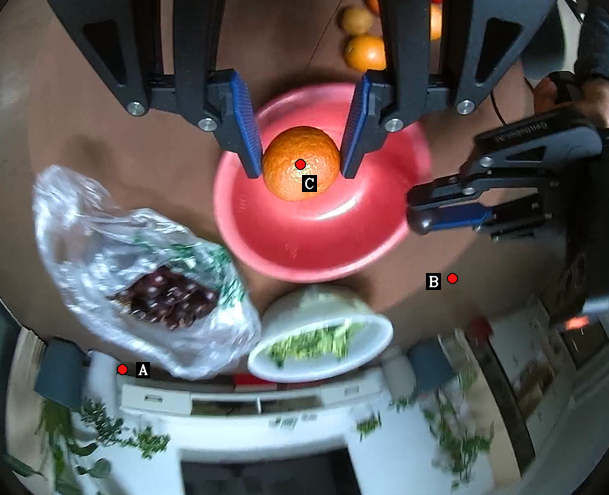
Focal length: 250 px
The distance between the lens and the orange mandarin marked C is 11 centimetres.
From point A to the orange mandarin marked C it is 234 centimetres.
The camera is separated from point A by 150 centimetres.
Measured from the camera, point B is 151 centimetres away.
